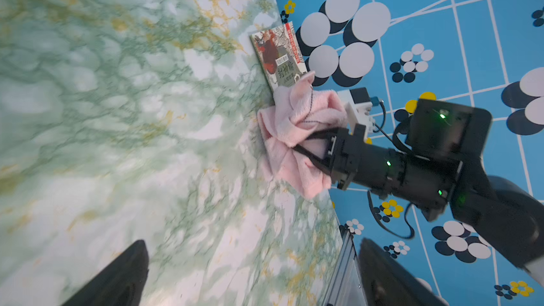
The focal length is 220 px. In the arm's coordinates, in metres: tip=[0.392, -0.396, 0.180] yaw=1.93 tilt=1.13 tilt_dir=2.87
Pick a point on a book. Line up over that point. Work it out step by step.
Book: at (276, 44)
Spot straight below the gripper: (109, 234)
Offset right in the image ≈ 0.248 m
Offset up in the image ≈ 0.334 m
Image right, in the arm's axes = (cos(yaw), sin(yaw)) = (cos(1.93), sin(1.93)) = (-0.352, 0.936)
Image up, in the arm's axes = (-sin(yaw), cos(yaw)) = (-0.936, -0.352)
Move = offset right × image right + offset up × image up = 0.248 × (-0.352, 0.936) + 0.334 × (-0.936, -0.352) = (-0.400, 0.115) m
Goal = tip + move = (0.392, -0.396) + (-0.400, 0.115) = (-0.008, -0.281) m
Length of the move = √((-0.400)² + 0.115²) = 0.416 m
Lined up before moving (within 0.02 m)? 0.416 ≥ 0.02, so no
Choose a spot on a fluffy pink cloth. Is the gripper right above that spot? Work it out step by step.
Fluffy pink cloth: at (306, 110)
Spot straight below the gripper: (109, 234)
Offset right in the image ≈ 0.196 m
Offset up in the image ≈ 0.149 m
Image right, in the arm's axes = (cos(yaw), sin(yaw)) = (cos(1.93), sin(1.93)) = (-0.352, 0.936)
Image up, in the arm's axes = (-sin(yaw), cos(yaw)) = (-0.936, -0.352)
Move = offset right × image right + offset up × image up = 0.196 × (-0.352, 0.936) + 0.149 × (-0.936, -0.352) = (-0.208, 0.131) m
Goal = tip + move = (0.392, -0.396) + (-0.208, 0.131) = (0.184, -0.265) m
Length of the move = √((-0.208)² + 0.131²) = 0.246 m
Lined up (within 0.02 m)? 0.246 ≥ 0.02, so no
